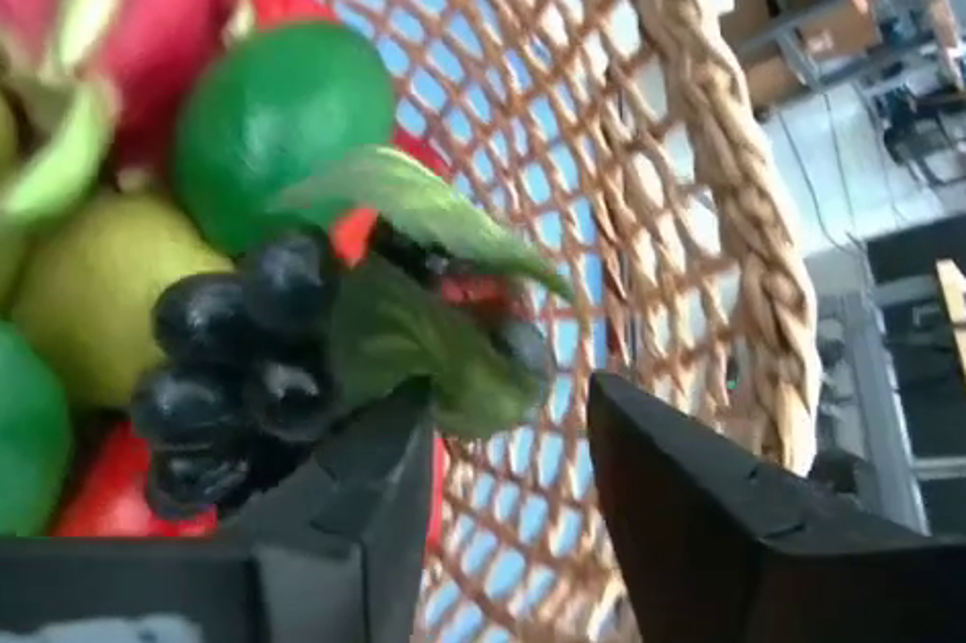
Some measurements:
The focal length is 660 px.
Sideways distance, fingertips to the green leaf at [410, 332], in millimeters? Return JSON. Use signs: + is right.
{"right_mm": -16}
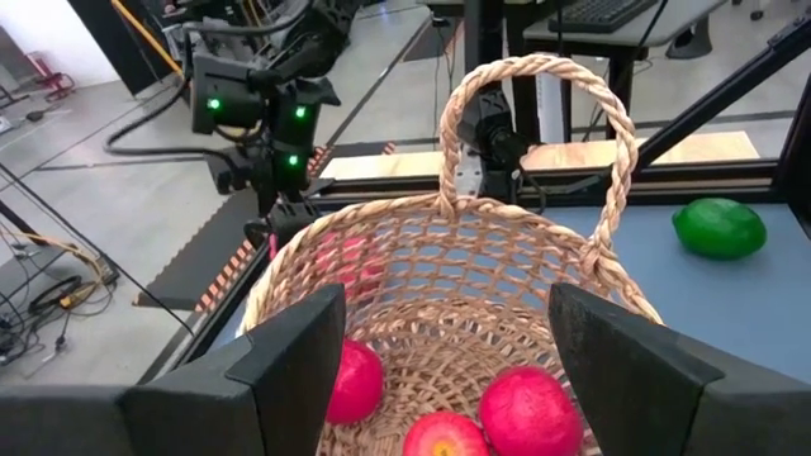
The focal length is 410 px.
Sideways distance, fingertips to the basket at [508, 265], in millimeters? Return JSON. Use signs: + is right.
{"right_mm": 81}
